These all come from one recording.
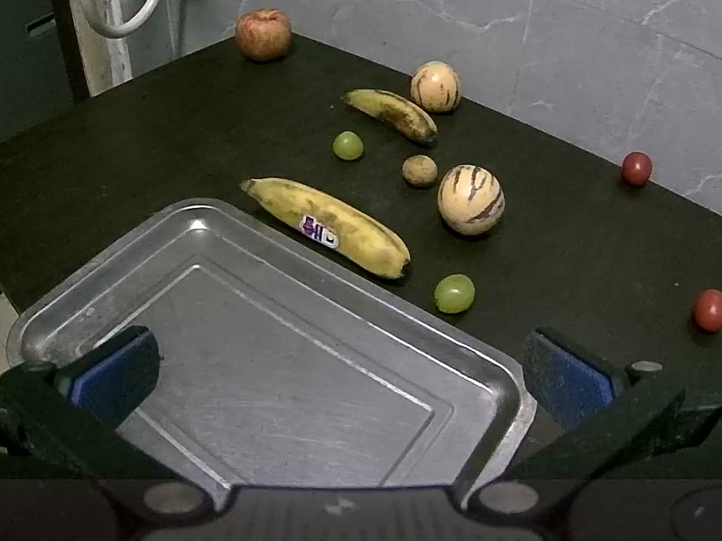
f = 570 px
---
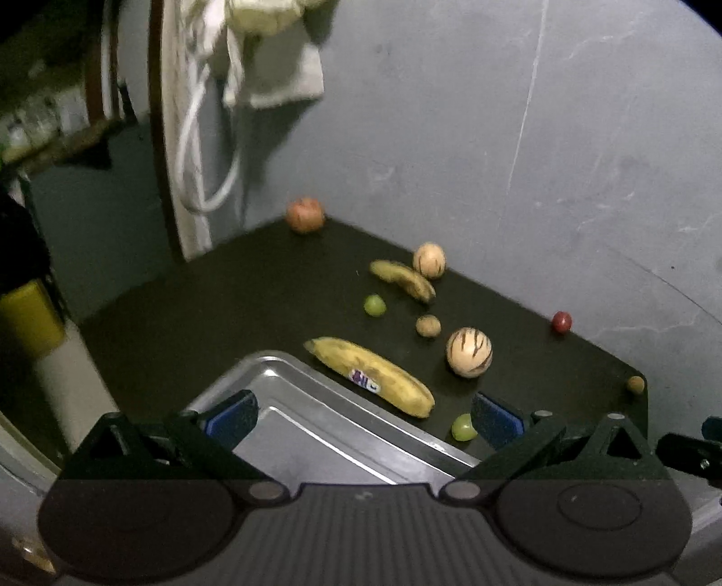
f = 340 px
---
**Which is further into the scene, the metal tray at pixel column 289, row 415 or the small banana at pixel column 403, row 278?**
small banana

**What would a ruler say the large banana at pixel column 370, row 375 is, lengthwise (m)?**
0.134

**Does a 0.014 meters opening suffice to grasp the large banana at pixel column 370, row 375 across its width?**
Nope.

